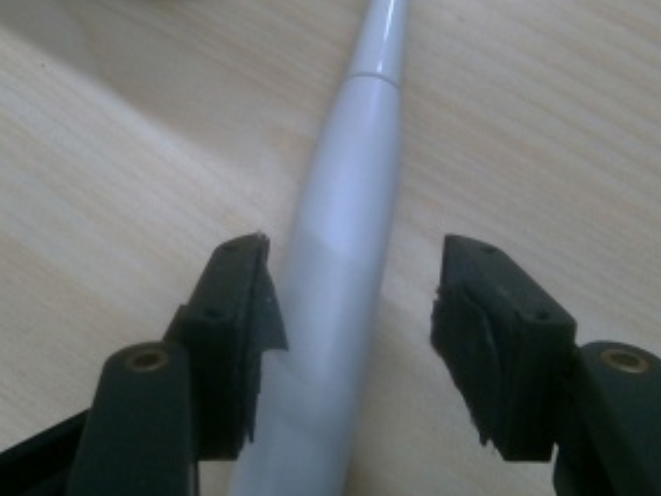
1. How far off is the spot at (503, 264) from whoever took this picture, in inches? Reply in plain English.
From the lens, the spot at (503, 264) is about 3.5 inches away.
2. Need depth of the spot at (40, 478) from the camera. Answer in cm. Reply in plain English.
Looking through the camera, the spot at (40, 478) is about 6.1 centimeters away.
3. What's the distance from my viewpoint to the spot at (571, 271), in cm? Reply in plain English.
From the lens, the spot at (571, 271) is about 14.8 centimeters away.
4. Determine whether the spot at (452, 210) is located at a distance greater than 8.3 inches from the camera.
no
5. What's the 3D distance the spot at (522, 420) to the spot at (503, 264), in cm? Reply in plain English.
The 3D distance between the spot at (522, 420) and the spot at (503, 264) comes to 2.6 centimeters.
